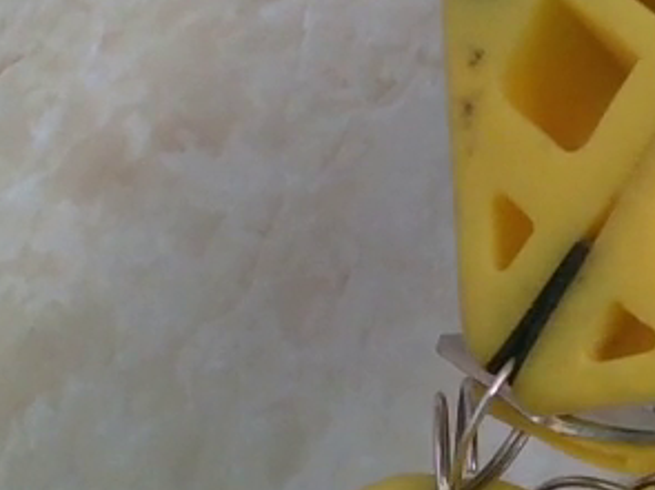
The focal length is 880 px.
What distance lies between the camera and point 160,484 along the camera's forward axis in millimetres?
353

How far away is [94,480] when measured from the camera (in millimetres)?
366

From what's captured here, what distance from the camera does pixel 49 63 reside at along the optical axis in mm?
464

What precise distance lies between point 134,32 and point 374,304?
7.98 inches

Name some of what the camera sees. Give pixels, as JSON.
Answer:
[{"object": "small ring", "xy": [462, 446]}]

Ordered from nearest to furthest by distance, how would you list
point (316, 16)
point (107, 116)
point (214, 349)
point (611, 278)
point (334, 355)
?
point (611, 278) < point (334, 355) < point (214, 349) < point (316, 16) < point (107, 116)

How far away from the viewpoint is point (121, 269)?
15.66 inches

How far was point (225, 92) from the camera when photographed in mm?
408

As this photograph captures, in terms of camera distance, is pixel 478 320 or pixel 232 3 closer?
pixel 478 320

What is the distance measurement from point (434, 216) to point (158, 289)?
12.5 centimetres

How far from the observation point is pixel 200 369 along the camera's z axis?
0.363 metres

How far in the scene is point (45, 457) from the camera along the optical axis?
380 mm

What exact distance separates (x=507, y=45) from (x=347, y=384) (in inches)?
10.69

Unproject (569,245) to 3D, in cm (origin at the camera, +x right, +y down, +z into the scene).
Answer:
(2.0, 0.0, 7.0)

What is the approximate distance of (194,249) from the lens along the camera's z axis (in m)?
0.385

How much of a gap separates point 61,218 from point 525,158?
378mm

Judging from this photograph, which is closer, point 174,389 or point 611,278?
point 611,278

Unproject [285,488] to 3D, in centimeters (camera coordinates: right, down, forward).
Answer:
(-1.5, 9.0, 33.0)
